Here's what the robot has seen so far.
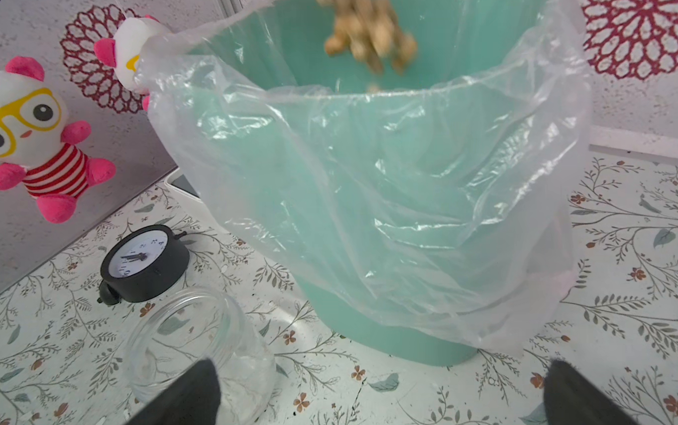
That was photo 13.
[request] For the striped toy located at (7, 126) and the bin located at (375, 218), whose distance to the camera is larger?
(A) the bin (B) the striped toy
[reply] (B)
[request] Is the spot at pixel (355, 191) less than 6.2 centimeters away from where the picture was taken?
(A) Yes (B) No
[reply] (B)
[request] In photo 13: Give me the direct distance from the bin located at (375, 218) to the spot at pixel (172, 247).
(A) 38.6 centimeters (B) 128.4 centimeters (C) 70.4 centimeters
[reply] (A)
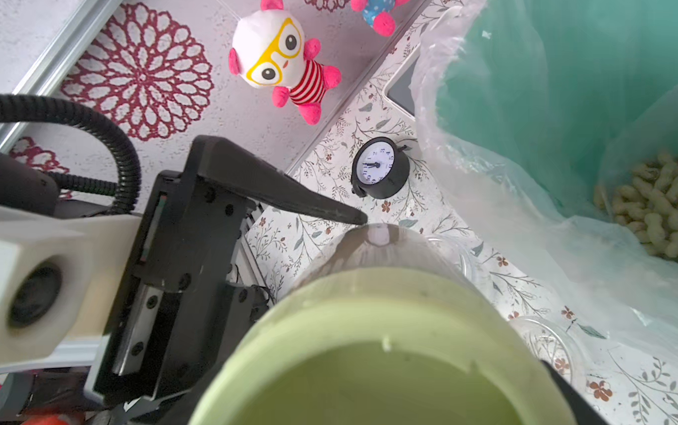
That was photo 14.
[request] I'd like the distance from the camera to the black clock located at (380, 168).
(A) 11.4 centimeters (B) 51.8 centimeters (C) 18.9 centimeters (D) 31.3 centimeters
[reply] (B)
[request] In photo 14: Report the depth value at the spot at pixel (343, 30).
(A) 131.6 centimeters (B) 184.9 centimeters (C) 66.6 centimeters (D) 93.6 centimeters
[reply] (C)
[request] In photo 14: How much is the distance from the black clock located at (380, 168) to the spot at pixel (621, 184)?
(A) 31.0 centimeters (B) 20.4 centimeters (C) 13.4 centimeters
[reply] (A)
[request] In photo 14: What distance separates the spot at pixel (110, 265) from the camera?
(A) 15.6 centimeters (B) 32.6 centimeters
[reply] (A)
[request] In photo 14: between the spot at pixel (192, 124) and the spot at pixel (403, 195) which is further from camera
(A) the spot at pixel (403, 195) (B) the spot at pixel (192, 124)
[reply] (B)
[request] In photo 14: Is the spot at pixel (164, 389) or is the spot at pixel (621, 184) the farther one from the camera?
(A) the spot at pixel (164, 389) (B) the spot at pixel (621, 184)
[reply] (B)
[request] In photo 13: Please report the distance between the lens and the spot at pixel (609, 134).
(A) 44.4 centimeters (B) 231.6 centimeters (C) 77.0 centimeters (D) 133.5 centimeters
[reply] (A)
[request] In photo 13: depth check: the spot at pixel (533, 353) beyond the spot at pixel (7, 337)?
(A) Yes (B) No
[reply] (B)
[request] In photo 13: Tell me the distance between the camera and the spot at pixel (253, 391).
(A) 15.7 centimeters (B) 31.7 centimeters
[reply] (B)
